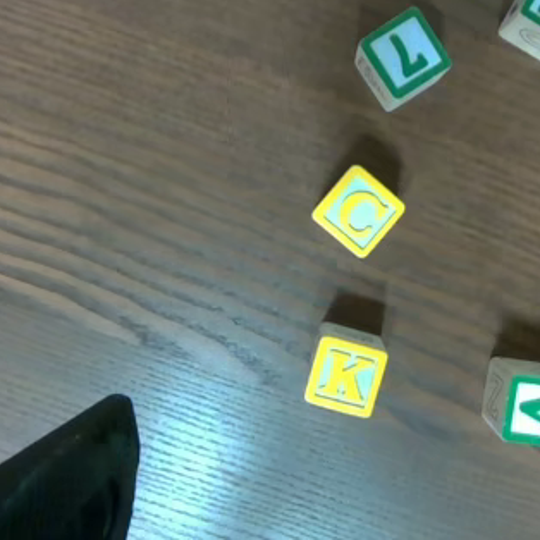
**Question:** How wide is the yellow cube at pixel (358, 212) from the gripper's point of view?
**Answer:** 3 cm

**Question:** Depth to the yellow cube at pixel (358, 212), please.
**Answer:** 24 cm

